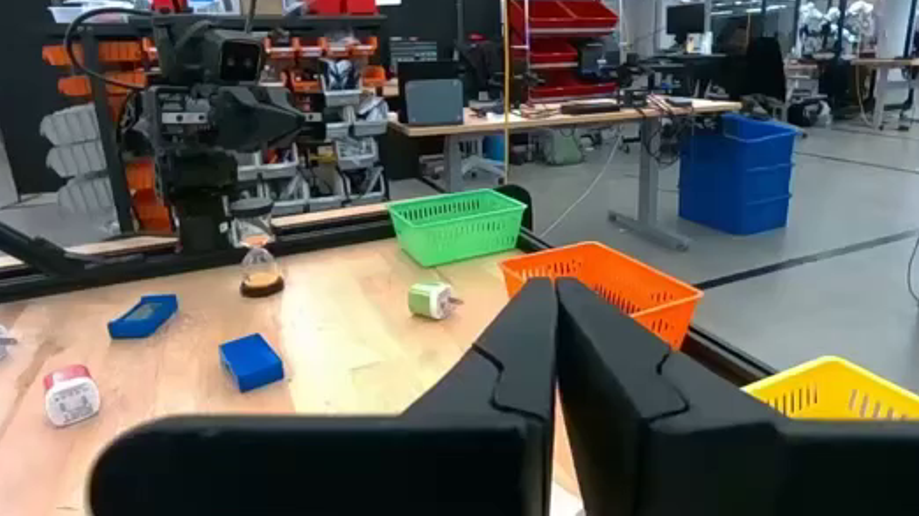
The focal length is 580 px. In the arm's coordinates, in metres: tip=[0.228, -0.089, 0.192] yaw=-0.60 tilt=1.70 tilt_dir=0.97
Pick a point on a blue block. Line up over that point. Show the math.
Blue block: pixel (252, 363)
Spot straight below the gripper: below the picture
Error right in the picture ≈ -0.211 m
Error up in the picture ≈ 0.307 m
Picture right, in the arm's axes = (cos(yaw), sin(yaw)) = (cos(-0.60), sin(-0.60)) = (0.825, -0.565)
Picture up, in the arm's axes = (-sin(yaw), cos(yaw)) = (0.565, 0.825)
Move = error right × picture right + error up × picture up = -0.211 × (0.825, -0.565) + 0.307 × (0.565, 0.825) = (-0.001, 0.372) m
New position = tip + move = (0.228, -0.089) + (-0.001, 0.372) = (0.227, 0.283) m
Distance to move = √((-0.001)² + 0.372²) = 0.372 m
Lined up already (within 0.02 m)? 0.372 ≥ 0.02, so no
